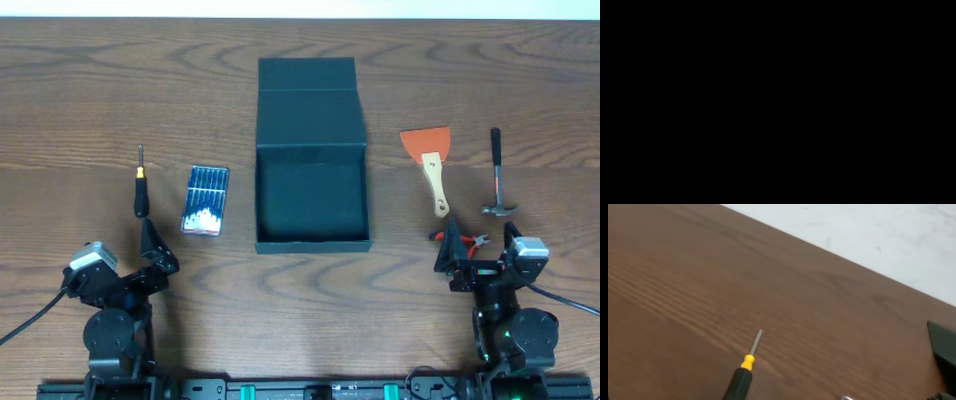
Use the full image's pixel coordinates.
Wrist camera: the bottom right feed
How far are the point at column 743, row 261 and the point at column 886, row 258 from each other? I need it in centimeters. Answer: 26cm
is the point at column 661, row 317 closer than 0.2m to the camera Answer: no
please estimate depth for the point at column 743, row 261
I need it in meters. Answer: 0.49m
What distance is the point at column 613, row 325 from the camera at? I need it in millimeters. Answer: 317mm
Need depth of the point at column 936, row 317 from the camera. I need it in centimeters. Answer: 54cm
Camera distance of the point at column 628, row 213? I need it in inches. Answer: 20in
